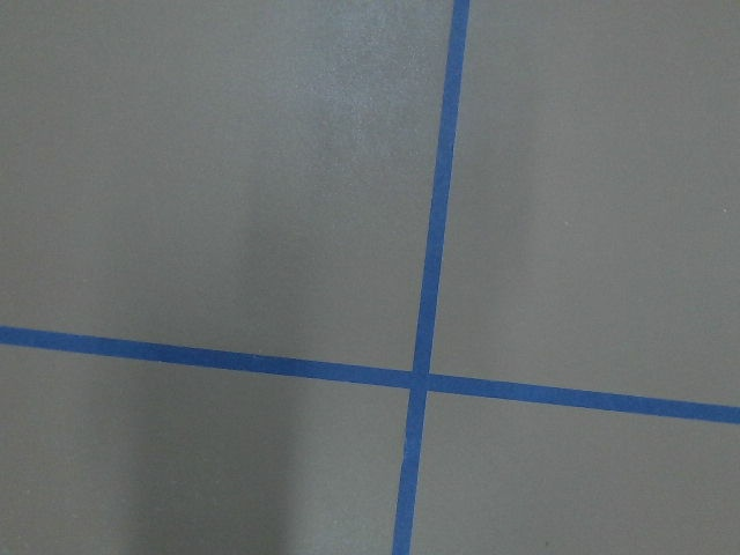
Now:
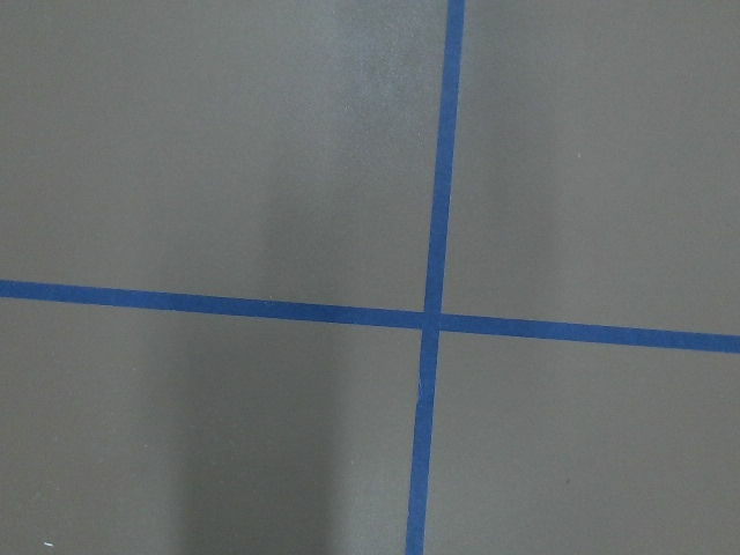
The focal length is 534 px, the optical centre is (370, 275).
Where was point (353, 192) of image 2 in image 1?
[346, 247]
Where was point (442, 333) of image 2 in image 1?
[430, 394]
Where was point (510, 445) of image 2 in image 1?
[492, 508]
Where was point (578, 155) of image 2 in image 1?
[568, 221]
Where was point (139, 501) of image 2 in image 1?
out of view
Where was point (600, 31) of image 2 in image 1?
[594, 102]
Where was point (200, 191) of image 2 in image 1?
[188, 237]
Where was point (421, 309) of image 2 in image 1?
[409, 368]
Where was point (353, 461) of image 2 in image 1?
[334, 522]
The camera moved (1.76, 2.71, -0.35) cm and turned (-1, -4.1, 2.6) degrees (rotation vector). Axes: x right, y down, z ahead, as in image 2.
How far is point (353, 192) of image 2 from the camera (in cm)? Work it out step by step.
Same point in image 1: (346, 247)
Lens distortion: small
With the camera's turn undone = (346, 247) rotated by (1, 4.1, -2.6) degrees = (383, 238)
Shift in y = 238 - 192 = 46 px
Pixels from centre = 238 - 275 = -37 px
Depth = (focal length × move down - pixels from centre × move ahead) / shift = (534 × 2.71 - (-37) × (-0.35)) / 46 = (1447.14 - 12.95) / 46 = 1434.19 / 46 = 31.2 cm
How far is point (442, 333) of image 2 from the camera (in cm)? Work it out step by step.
Same point in image 1: (430, 394)
Lens distortion: small
With the camera's turn undone = (430, 394) rotated by (1, 4.1, -2.6) degrees = (474, 382)
Shift in y = 382 - 333 = 49 px
Pixels from centre = 382 - 275 = 107 px
Depth = (focal length × move down - pixels from centre × move ahead) / shift = (534 × 2.71 - 107 × (-0.35)) / 49 = (1447.14 - (-37.45)) / 49 = 1484.59 / 49 = 30.3 cm
